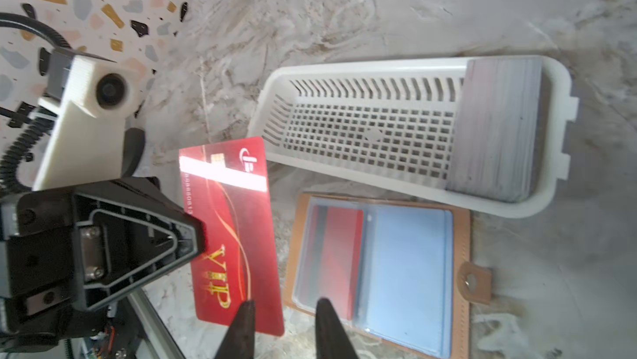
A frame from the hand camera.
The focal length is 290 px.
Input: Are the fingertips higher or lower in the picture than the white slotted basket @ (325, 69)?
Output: Lower.
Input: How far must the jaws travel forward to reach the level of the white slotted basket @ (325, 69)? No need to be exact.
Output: Around 25 cm.
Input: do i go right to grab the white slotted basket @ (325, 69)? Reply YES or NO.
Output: YES.
